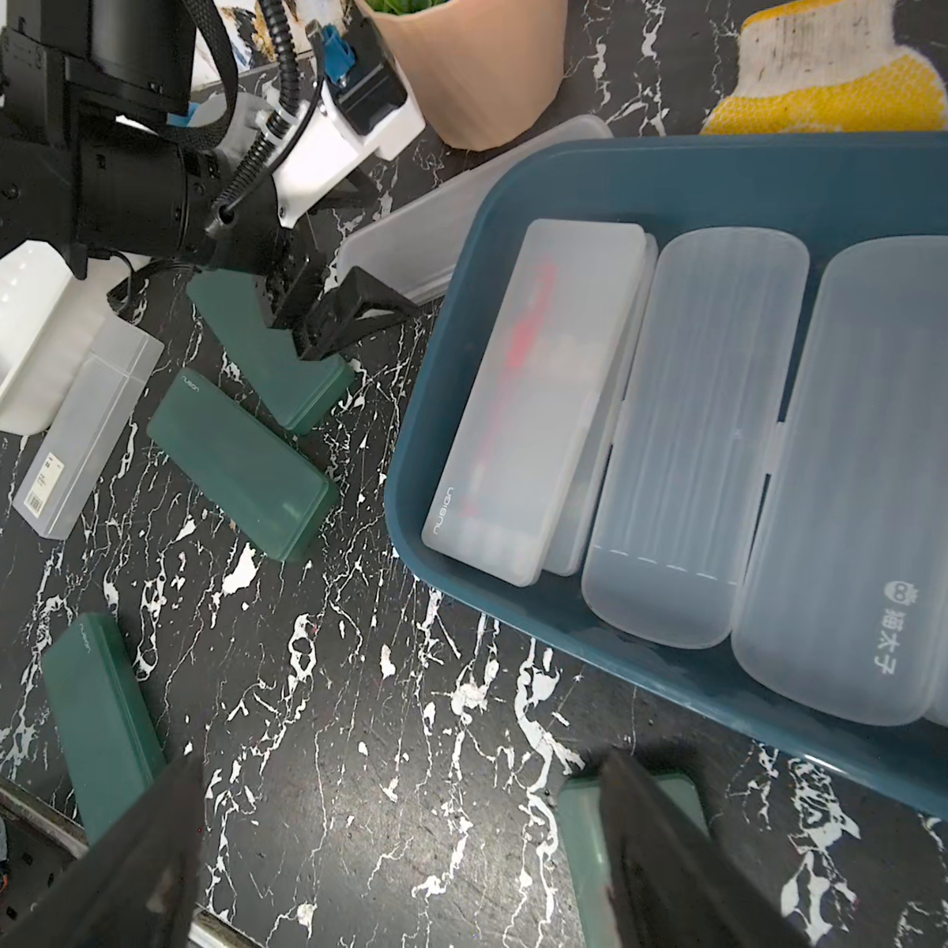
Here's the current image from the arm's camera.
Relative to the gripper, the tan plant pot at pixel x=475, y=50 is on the right.
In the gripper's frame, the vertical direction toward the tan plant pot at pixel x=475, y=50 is up.
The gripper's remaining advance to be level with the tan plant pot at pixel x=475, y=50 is 35.2cm.
